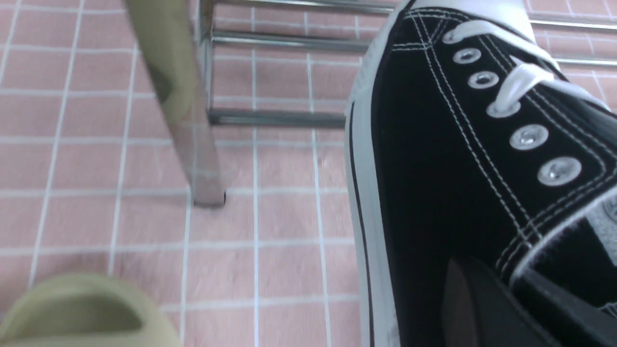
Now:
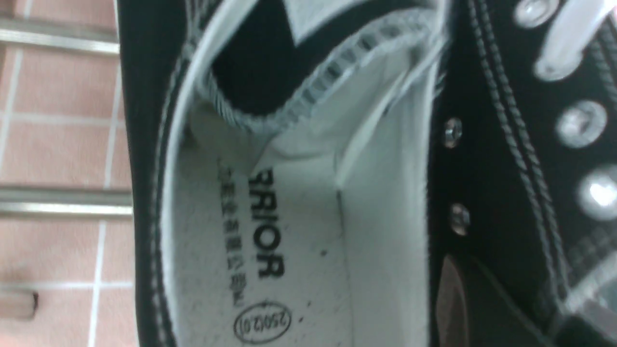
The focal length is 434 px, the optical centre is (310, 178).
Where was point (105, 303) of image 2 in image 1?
[260, 205]
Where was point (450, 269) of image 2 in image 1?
on the gripper
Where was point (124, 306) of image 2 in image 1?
[271, 207]
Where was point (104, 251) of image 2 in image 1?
[257, 176]
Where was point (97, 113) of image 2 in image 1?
[243, 98]
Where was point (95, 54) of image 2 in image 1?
[238, 64]
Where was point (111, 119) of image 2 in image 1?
[251, 101]
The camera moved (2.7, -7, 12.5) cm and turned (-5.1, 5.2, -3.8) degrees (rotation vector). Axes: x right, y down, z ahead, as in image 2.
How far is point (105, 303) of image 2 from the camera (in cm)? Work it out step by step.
Same point in image 1: (260, 205)
Lens distortion: small
With the camera's turn undone = (260, 205) rotated by (5.1, -5.2, 3.8) degrees = (219, 162)
Parallax in y = 162 - 303 = -141 px
Pixels from centre = 162 - 178 = -16 px
Depth = (focal length * move down - pixels from centre * move ahead) / parallax = (434 * (-7) - (-16) * 12.5) / (-141) = (-3038 - (-200)) / (-141) = -2838 / (-141) = 20.1 cm
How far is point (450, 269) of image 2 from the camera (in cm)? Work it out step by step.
Same point in image 1: it moves with the camera, so can't triangulate
Depth: about 10.7 cm
